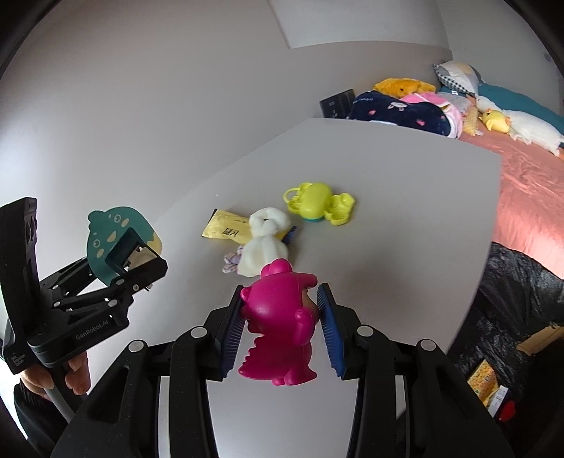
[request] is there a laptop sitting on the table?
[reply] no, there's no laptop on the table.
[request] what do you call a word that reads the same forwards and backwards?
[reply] it's called a palindrome.
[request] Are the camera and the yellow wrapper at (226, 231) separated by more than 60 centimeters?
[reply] no
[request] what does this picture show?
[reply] it shows a black gripper holding a pink toy above a grey table with a few other small items on it, next to a bed and a lined bin.
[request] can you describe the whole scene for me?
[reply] a black gripper is holding a bright pink toy over a pale grey table, with a lime green toy, a small white figure and a yellow wrapper further back. a hand in a dark sleeve is on the left by a black mount, near a teal object. behind the table there's a bed with a pinkish cover and a pile of soft things, and a bin lined with a black bag is on the right.
